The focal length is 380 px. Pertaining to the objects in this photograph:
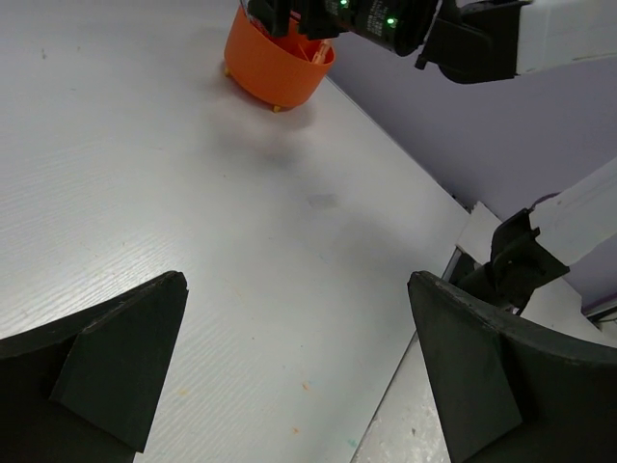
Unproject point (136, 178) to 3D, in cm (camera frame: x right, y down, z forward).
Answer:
(-17.3, -5.7, 37.1)

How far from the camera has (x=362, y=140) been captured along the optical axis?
65.5cm

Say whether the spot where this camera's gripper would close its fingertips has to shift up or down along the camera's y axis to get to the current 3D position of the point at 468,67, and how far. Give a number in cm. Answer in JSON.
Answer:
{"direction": "up", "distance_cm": 16.3}

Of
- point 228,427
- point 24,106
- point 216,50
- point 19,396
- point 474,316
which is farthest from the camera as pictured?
point 216,50

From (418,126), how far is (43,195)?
63.6 centimetres

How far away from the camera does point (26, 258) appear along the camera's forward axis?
0.918 feet

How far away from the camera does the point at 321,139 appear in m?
0.59

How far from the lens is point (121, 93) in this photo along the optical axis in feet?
1.41

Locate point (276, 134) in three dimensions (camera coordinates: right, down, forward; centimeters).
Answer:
(-5.0, -14.5, 53.4)

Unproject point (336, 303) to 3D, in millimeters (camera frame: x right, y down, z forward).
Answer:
(28, 72, 409)

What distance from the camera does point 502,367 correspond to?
0.08 metres

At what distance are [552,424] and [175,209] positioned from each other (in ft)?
1.18

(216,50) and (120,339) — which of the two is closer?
(120,339)

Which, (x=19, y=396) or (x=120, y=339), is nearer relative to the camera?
(x=19, y=396)

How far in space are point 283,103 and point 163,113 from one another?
0.590 feet

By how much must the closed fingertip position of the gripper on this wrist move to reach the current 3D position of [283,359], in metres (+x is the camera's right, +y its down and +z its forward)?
(-0.019, 0.094, 0.189)

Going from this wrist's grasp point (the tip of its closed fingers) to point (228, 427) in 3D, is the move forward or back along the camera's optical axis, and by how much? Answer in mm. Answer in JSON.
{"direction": "forward", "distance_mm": 133}

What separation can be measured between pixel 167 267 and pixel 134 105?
8.40 inches

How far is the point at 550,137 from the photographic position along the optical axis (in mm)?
636

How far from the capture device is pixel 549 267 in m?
0.42

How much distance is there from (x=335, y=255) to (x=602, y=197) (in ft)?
0.91

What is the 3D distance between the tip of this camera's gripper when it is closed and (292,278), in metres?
0.25

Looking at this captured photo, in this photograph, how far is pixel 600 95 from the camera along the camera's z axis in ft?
1.90

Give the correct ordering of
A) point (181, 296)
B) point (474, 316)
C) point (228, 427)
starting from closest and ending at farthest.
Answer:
point (474, 316) < point (181, 296) < point (228, 427)

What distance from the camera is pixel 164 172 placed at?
0.39 meters

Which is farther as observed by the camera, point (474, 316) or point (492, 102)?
point (492, 102)

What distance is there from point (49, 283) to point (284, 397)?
205mm
